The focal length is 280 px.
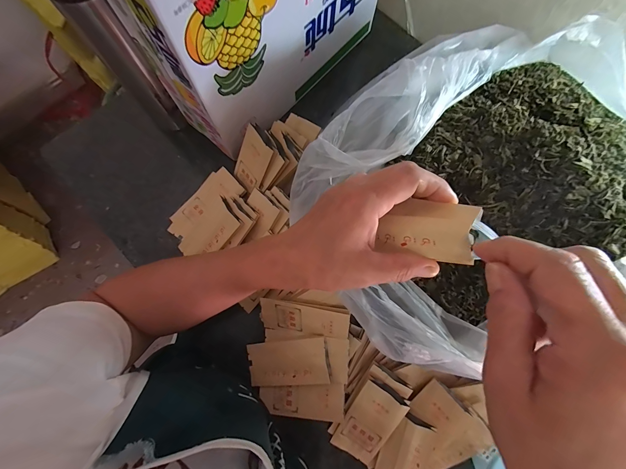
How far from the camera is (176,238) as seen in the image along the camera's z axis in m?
0.406

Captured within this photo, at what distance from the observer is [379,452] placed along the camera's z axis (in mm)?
333

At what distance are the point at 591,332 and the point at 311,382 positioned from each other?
0.947 feet

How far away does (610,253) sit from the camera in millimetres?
221

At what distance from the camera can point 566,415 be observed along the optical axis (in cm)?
11.0

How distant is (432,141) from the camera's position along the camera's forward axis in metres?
0.253

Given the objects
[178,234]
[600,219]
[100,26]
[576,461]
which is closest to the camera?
[576,461]

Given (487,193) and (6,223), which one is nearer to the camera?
(487,193)

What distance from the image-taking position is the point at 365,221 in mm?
189

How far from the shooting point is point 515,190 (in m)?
0.249

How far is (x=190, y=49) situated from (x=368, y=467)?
19.33 inches

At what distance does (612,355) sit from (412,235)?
0.389 ft

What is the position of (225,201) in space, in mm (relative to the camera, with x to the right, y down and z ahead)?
(-113, -42, 359)

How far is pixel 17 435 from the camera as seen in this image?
15.3 cm

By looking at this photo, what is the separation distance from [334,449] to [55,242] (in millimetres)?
1430

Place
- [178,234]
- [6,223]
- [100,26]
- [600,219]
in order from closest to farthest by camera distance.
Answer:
[600,219]
[100,26]
[178,234]
[6,223]

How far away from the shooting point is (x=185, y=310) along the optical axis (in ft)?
0.901

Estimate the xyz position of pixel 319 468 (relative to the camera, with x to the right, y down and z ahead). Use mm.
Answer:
(8, 287, 340)

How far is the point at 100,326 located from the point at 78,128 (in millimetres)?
391

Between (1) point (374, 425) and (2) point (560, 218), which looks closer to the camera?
(2) point (560, 218)

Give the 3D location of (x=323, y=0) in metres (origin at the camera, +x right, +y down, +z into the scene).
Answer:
(0.013, -0.291, 0.344)

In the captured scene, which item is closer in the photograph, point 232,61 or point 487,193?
point 487,193

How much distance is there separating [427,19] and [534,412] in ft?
1.834
